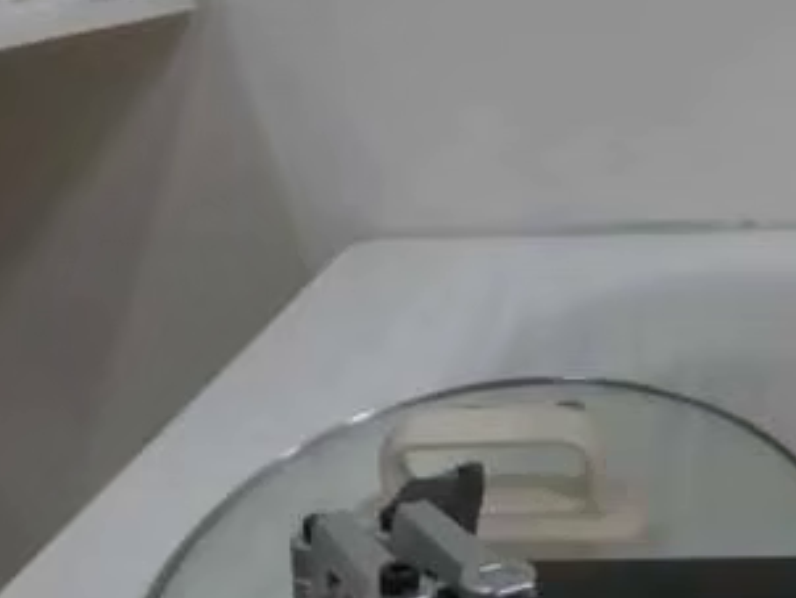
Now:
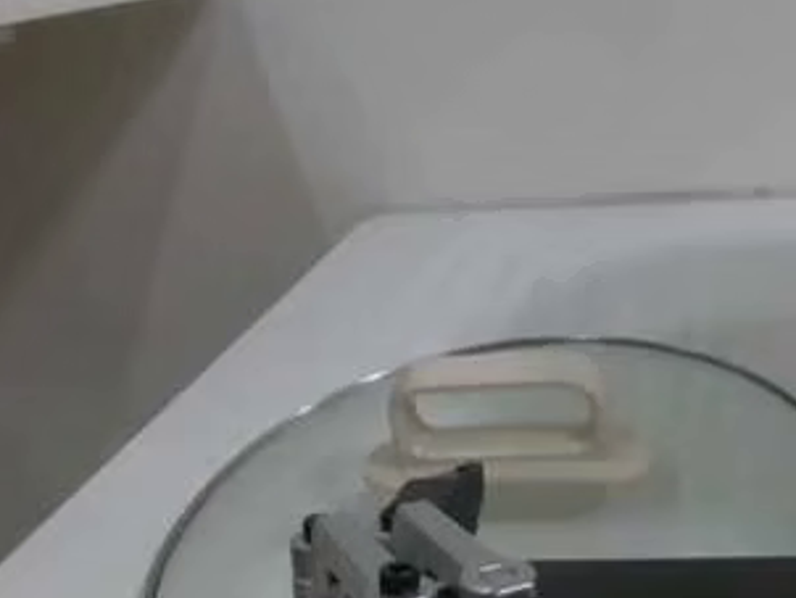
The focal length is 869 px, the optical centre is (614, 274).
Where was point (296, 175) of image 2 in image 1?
[282, 201]
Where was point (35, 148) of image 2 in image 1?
[15, 171]
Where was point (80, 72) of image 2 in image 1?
[62, 95]
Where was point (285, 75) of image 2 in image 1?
[272, 100]
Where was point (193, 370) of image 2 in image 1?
[175, 395]
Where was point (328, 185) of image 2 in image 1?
[314, 211]
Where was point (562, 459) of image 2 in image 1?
[555, 517]
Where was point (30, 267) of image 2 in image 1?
[9, 290]
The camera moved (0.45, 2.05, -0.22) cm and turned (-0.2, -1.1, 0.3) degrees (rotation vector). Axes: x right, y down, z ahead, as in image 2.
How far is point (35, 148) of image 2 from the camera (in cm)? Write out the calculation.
Match in image 1: (15, 171)
Lens distortion: small
Corrected for the turn = (15, 171) rotated by (0.2, 1.1, -0.3) degrees = (39, 172)
Shift in y = 172 − 148 = 24 px
Pixels from centre = 172 − 274 = -102 px
Depth = (focal length × move down − pixels from centre × move ahead) ÷ shift = (869 × 2.05 − (-102) × (-0.22)) ÷ 24 = (1781.45 − 22.44) ÷ 24 = 1759.01 ÷ 24 = 73.3 cm
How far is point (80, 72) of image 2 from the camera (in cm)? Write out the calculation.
Match in image 1: (62, 95)
Lens distortion: small
Corrected for the turn = (62, 95) rotated by (0.2, 1.1, -0.3) degrees = (84, 97)
Shift in y = 97 − 72 = 25 px
Pixels from centre = 97 − 274 = -177 px
Depth = (focal length × move down − pixels from centre × move ahead) ÷ shift = (869 × 2.05 − (-177) × (-0.22)) ÷ 25 = (1781.45 − 38.94) ÷ 25 = 1742.51 ÷ 25 = 69.7 cm
